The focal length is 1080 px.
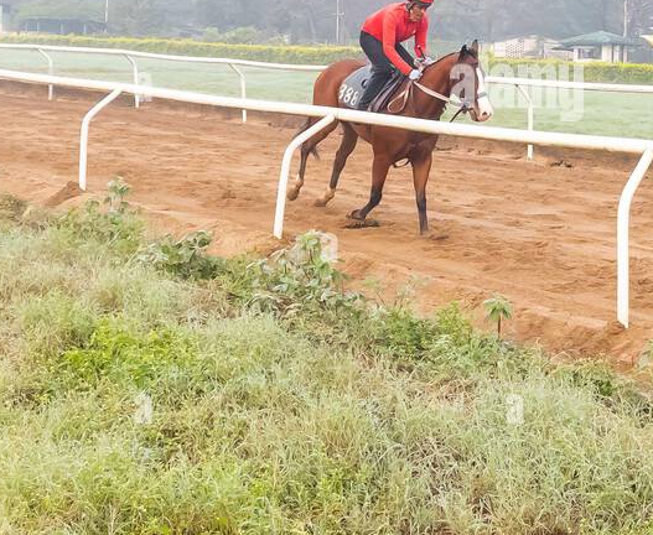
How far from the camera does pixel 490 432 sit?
3.50m

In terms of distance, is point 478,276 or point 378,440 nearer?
point 378,440

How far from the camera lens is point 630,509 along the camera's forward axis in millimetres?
3002

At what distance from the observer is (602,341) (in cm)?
460

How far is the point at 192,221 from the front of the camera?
7.61 meters

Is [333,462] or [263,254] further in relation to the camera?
[263,254]

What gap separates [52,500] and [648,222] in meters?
5.62

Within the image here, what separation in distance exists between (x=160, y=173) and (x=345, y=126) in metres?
2.44

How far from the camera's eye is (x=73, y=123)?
14.2 meters

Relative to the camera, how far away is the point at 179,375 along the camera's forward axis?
4.09 metres

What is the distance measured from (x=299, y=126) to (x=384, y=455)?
448 inches

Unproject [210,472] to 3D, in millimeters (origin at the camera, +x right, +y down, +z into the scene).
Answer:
(-317, 575, 3261)

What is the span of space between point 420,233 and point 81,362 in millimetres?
3468

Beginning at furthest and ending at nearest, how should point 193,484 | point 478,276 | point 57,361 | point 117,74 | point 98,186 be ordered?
point 117,74 → point 98,186 → point 478,276 → point 57,361 → point 193,484

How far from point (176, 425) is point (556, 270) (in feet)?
9.95

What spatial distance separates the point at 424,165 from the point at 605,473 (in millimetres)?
4582

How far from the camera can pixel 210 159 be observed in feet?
37.1

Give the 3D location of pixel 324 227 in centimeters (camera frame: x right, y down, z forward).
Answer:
(-1, -29, 766)

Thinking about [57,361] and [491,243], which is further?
[491,243]

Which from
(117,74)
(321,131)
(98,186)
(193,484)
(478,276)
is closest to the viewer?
(193,484)

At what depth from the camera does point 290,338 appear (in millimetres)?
4571

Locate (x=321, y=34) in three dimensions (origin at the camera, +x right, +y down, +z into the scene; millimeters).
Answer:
(-255, -10648, 49175)

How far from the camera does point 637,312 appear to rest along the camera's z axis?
16.6 ft
